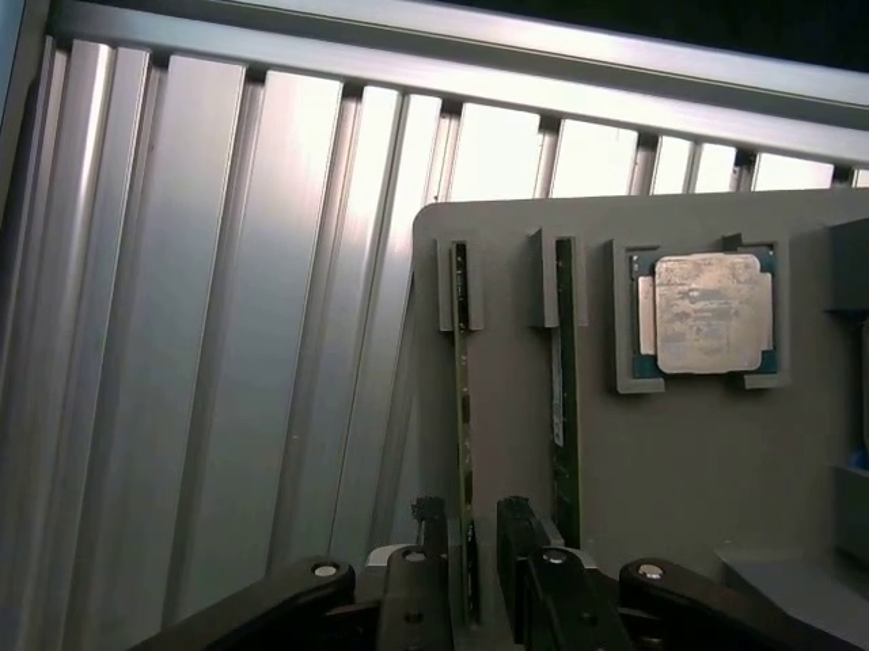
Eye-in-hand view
Operator: If I tell a helper to swap the ram with the square silvery CPU, in which direction would they carry the ram across the image, left or right?
Robot: right
Operator: A sideways reach starts at the ram and ends at the square silvery CPU. Which image direction is that, right or left?
Robot: right
Operator: Turn the image a quarter turn counterclockwise. Which of the square silvery CPU or the ram would then be further left?
Robot: the square silvery CPU
Operator: Compared with the square silvery CPU, does the ram have more room between it and the photo's bottom edge?
Robot: no
